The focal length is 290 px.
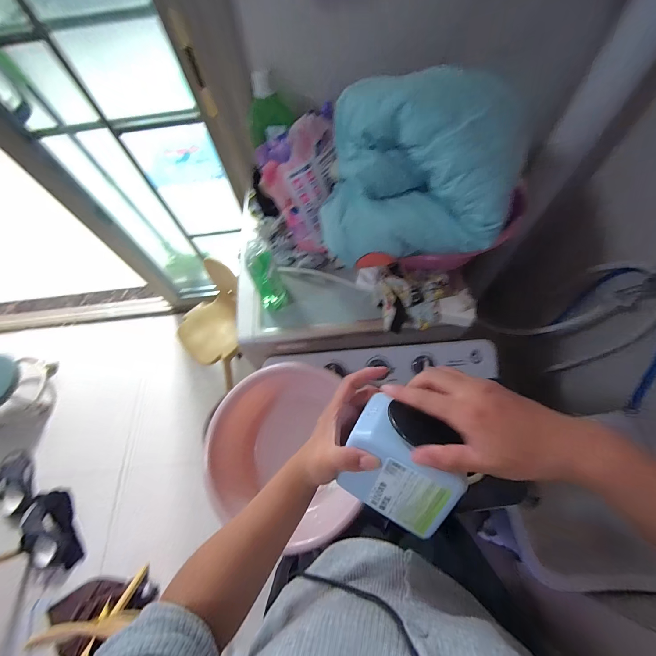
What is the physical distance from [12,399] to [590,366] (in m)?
2.349

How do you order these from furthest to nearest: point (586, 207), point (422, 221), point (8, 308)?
point (8, 308) > point (586, 207) > point (422, 221)

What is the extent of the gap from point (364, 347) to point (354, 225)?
328 millimetres

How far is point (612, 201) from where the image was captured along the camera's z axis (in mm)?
821

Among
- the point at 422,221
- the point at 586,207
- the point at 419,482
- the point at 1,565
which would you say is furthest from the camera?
the point at 1,565

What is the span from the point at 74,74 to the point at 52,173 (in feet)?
1.297

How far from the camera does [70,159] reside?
3.197 ft

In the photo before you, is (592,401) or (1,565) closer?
(592,401)

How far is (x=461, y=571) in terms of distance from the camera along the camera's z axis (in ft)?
1.345

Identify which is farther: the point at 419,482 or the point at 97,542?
the point at 97,542

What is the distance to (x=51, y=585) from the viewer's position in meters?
1.141

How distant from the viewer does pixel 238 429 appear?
65.5 centimetres

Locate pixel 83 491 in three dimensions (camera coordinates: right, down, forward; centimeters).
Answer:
(-106.4, 71.2, 128.5)

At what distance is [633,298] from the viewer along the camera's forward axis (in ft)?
2.397

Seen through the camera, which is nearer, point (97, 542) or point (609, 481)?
point (609, 481)

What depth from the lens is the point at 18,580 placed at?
1.172 meters

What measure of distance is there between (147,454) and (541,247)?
1.875 meters

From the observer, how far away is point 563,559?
817mm

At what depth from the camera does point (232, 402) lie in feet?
2.114

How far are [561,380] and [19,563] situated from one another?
7.213 feet

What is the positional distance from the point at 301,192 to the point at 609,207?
2.884ft

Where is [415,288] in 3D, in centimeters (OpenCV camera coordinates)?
(18.9, -8.5, 63.9)

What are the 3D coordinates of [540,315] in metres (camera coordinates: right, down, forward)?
(0.791, -0.048, 1.096)
